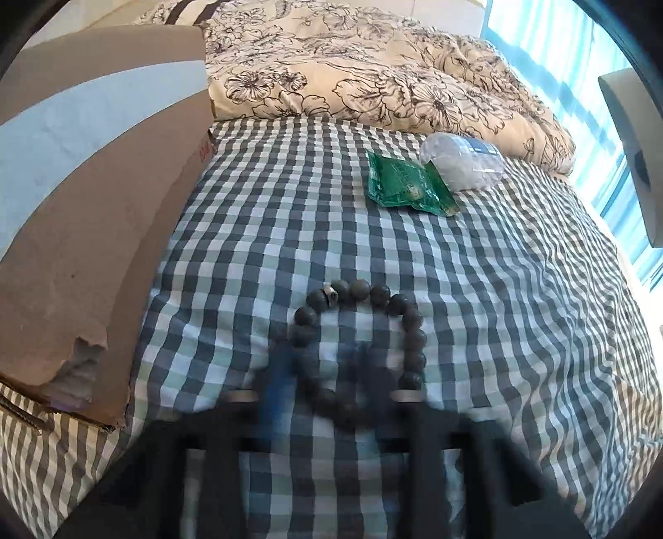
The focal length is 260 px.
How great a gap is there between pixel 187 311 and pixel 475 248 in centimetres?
21.1

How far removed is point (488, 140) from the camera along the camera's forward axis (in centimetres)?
29.8

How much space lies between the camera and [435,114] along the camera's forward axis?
28.5 centimetres

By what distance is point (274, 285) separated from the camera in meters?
0.138

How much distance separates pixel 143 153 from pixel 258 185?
118 mm

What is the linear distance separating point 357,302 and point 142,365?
119 millimetres

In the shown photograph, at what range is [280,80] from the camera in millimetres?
269

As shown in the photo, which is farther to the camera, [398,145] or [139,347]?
[398,145]

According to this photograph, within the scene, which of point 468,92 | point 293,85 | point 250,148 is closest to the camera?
point 250,148

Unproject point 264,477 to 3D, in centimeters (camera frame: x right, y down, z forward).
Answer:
(-2.3, 8.0, 8.3)

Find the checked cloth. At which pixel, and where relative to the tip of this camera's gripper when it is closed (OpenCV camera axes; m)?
(497, 290), offset (0.126, -0.030, 0.020)

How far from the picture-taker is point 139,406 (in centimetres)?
8.8

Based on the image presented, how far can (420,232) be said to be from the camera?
18.1 cm

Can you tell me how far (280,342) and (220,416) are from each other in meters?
0.051

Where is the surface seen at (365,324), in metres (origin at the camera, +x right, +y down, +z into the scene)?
(0.023, 0.021, 0.130)

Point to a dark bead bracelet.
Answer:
(361, 328)

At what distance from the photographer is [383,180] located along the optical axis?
7.77 inches

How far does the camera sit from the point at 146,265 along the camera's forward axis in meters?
0.111

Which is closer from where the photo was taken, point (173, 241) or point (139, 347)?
point (139, 347)
